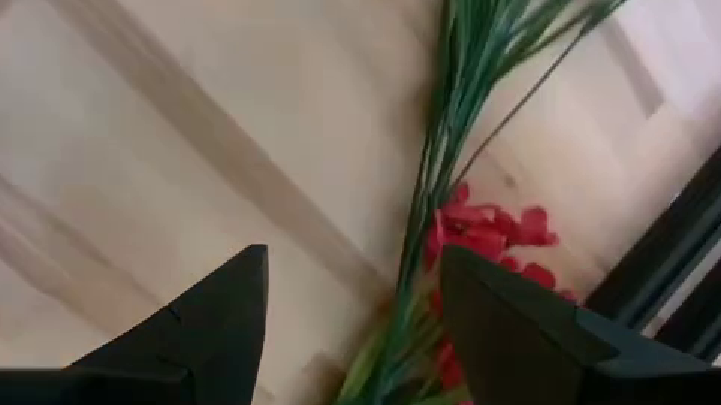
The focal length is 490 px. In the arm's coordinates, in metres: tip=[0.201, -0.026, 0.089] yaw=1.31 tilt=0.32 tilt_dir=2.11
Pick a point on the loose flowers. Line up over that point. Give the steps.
Loose flowers: pixel (491, 233)
Where the gripper would land: (286, 196)
Error right in the image ~ 0.092 m
Error up in the image ~ -0.018 m
Image right, in the arm's axes = (cos(yaw), sin(yaw)) = (cos(1.31), sin(1.31)) = (0.258, 0.966)
Image up, in the arm's axes = (-sin(yaw), cos(yaw)) = (-0.966, 0.258)
Move = error right * image right + error up * image up = 0.092 * (0.258, 0.966) + (-0.018) * (-0.966, 0.258) = (0.041, 0.084) m
New position = tip + move = (0.201, -0.026) + (0.041, 0.084) = (0.242, 0.058) m
Length of the move = sqrt(0.041**2 + 0.084**2) = 0.093 m
Lined up before the move (within 0.02 m)? 0.093 >= 0.02, so no
